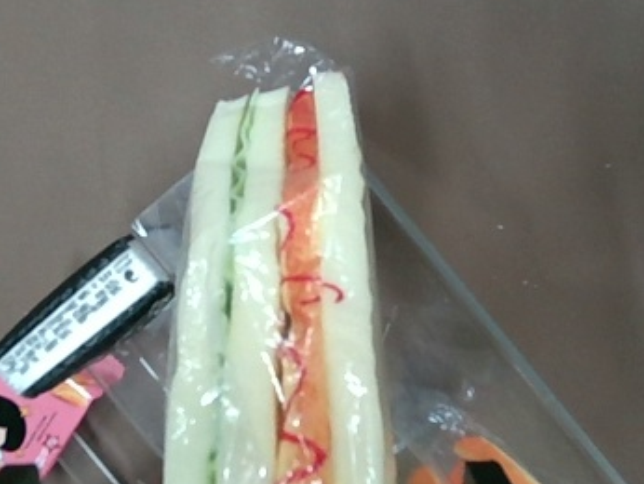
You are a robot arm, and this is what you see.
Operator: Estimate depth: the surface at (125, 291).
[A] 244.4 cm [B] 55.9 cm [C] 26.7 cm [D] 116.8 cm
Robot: C
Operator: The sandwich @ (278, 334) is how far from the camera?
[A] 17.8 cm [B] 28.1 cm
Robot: A
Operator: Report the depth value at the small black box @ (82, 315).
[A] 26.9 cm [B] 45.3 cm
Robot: A
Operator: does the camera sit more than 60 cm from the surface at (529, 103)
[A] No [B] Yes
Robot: A
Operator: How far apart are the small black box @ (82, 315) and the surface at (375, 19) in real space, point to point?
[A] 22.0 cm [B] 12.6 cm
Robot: A
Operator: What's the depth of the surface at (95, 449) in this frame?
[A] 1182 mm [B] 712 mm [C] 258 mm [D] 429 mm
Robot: D
